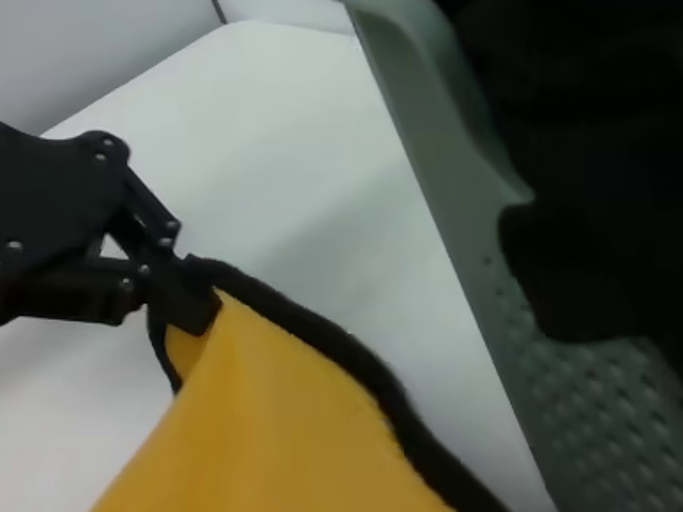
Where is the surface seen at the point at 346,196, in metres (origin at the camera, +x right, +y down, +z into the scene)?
(0.003, -0.032, 0.567)

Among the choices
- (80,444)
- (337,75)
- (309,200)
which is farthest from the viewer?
(337,75)

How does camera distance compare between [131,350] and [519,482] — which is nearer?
[519,482]

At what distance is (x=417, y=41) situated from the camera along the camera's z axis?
0.671 ft

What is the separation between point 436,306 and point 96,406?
0.535 feet

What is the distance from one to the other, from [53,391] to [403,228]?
0.185 meters

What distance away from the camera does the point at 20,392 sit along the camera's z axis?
20.65 inches

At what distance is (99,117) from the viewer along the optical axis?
776 millimetres

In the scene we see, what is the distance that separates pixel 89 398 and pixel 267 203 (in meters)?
0.150

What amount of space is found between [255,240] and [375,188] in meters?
0.069

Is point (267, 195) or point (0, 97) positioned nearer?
point (267, 195)

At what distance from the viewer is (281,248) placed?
55.0 centimetres

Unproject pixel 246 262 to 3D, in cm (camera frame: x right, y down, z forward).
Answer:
(-4.9, 0.3, 54.9)

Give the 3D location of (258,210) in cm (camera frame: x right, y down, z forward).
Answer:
(-4.6, -2.5, 58.8)

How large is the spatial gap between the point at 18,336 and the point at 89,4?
1.024 feet

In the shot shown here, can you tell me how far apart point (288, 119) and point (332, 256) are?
0.555 ft

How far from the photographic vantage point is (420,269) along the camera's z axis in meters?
0.490

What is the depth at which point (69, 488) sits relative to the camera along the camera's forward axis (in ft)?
1.488

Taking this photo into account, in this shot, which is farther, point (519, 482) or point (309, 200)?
point (309, 200)

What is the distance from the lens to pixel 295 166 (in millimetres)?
615

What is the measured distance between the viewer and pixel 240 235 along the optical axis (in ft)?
1.882

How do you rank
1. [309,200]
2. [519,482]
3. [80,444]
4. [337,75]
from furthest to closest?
[337,75] > [309,200] > [80,444] > [519,482]

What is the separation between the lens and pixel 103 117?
2.539ft
